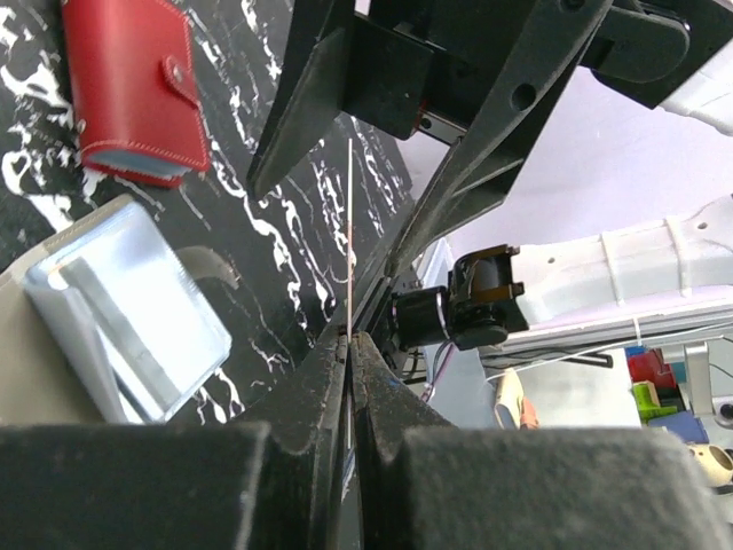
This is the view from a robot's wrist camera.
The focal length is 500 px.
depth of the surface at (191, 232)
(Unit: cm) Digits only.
31.9
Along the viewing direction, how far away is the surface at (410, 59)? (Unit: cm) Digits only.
21.9
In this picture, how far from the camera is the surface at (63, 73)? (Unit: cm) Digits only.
25.9
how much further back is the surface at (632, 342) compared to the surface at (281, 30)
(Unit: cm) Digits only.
27.0
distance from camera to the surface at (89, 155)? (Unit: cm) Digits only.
24.6
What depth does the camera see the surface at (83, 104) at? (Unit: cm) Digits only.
24.6
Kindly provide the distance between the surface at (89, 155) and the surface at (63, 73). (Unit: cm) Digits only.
5.3
